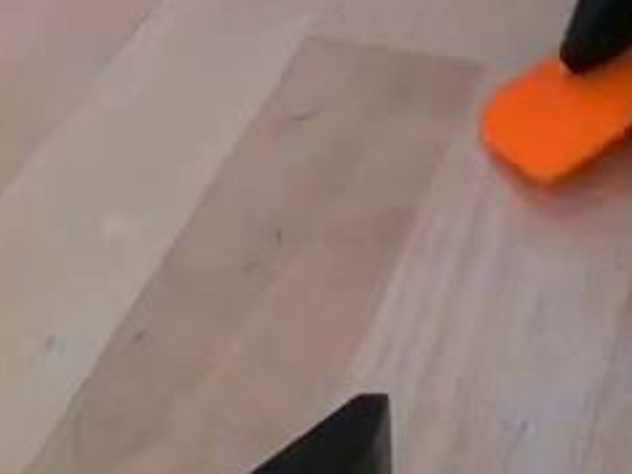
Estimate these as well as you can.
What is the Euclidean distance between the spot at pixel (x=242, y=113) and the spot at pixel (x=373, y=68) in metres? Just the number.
0.034
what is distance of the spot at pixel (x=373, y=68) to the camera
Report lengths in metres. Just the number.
0.216
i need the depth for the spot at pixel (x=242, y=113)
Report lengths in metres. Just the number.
0.214
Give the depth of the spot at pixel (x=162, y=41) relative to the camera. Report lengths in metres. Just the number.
0.239
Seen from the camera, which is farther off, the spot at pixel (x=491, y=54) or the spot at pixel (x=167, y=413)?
spot at pixel (x=491, y=54)
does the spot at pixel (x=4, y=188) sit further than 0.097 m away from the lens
Yes.
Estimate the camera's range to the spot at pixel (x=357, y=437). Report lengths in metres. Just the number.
0.090
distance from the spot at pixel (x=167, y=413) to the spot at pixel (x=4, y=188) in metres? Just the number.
0.078
